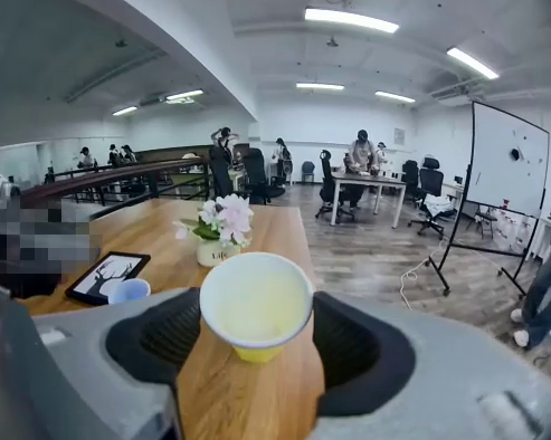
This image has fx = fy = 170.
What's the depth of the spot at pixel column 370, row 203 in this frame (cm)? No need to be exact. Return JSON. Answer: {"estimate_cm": 391}
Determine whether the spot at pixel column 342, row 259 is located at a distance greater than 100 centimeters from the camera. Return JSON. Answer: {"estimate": true}
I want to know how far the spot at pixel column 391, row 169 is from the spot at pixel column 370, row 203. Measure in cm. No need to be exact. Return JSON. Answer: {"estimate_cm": 246}
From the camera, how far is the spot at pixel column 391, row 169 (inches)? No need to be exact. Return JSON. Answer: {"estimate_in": 202}
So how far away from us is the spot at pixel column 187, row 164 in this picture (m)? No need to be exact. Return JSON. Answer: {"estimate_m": 1.57}
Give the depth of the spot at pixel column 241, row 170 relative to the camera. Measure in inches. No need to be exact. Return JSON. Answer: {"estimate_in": 112}
